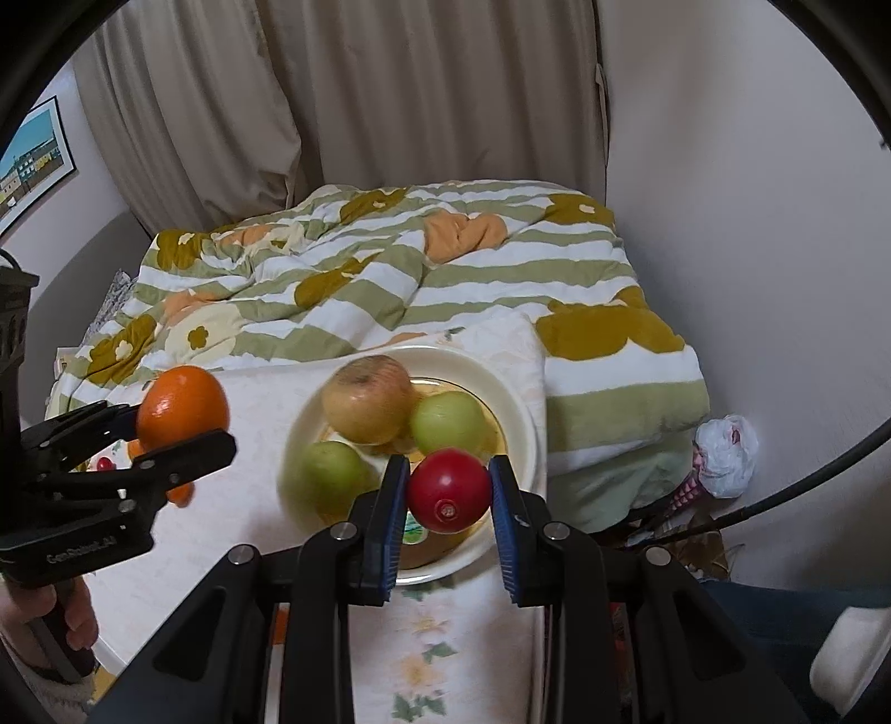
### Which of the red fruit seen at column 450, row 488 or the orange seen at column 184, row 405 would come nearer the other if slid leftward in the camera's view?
the red fruit

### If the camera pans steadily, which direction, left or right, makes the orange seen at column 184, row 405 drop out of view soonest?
right

